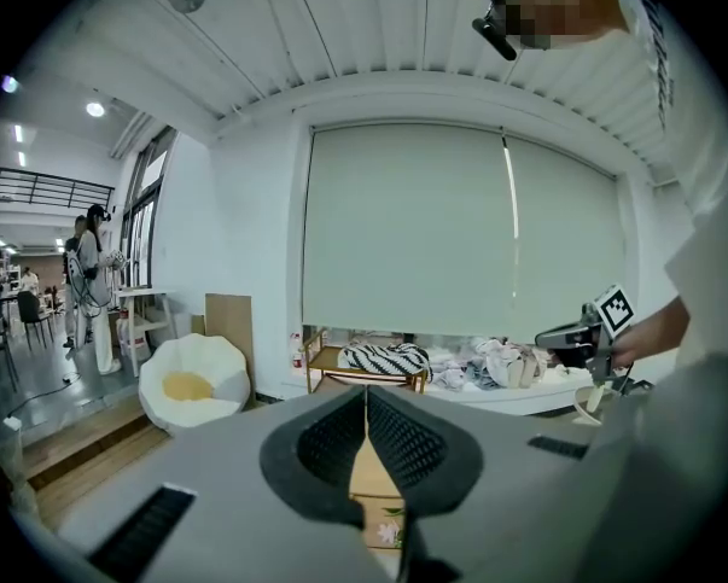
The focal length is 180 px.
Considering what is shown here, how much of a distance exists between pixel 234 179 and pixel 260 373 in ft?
5.93

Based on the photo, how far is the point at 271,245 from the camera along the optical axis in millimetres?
1307

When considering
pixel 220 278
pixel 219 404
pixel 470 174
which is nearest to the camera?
pixel 219 404

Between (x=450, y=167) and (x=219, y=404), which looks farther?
(x=450, y=167)

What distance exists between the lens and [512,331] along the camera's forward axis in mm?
1231

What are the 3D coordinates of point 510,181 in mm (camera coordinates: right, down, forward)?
(1222, -938, 1152)

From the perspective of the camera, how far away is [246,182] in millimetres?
1324

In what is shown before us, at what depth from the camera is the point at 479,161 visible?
118.2 centimetres

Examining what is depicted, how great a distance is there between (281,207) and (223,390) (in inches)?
58.67

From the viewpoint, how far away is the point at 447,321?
4.329 ft

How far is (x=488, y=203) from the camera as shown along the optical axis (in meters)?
1.21

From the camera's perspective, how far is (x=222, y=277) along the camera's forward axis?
55.97 inches

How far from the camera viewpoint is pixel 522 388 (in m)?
1.04

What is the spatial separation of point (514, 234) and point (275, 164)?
2.04 m

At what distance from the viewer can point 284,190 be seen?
126.2 centimetres

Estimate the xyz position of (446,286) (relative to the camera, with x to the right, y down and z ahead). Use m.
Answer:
(0.621, -0.039, 1.306)

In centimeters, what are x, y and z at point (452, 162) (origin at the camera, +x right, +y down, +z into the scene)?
(71.4, -106.3, 122.5)

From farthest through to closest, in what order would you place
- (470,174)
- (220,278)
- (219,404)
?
(220,278) > (470,174) > (219,404)

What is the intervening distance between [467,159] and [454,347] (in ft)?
5.40

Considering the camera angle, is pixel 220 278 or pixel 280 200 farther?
pixel 220 278

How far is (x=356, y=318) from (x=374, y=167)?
124.9 centimetres

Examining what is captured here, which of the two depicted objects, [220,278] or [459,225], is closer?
[459,225]

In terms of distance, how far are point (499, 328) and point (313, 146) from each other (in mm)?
2277
